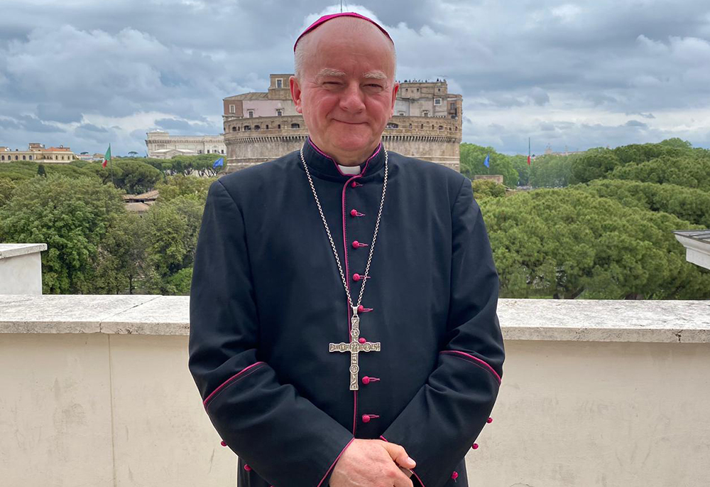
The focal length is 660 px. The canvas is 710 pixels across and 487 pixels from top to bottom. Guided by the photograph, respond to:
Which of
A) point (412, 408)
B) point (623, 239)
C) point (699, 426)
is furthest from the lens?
point (623, 239)

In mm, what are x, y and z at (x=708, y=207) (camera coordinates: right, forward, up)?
(10819, 20328, 1087)

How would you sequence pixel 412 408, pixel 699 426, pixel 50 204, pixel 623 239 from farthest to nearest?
pixel 50 204
pixel 623 239
pixel 699 426
pixel 412 408

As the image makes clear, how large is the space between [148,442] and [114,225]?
24076mm

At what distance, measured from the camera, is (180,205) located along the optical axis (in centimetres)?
2830

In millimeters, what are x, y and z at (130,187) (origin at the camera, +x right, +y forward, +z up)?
(-17466, 51750, 4373)

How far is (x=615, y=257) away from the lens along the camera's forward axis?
672 inches

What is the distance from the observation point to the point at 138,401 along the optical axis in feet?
6.33

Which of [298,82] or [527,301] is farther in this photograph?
[527,301]

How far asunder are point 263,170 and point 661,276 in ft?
57.3

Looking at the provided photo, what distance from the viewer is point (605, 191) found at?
74.7 ft

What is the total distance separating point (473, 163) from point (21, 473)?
218ft

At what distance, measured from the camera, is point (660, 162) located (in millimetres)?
25406

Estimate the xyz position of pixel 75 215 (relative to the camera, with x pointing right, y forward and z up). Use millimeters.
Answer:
(-9833, 23359, 1000)

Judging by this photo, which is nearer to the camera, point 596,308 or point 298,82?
point 298,82

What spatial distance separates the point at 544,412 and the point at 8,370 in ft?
5.07

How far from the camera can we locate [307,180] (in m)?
1.26

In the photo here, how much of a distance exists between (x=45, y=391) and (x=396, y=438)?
1.28 meters

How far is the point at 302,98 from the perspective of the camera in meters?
1.20

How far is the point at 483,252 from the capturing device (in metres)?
1.22

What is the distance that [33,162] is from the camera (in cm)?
5572

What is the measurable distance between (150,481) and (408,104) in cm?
5009

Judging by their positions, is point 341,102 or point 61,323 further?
point 61,323
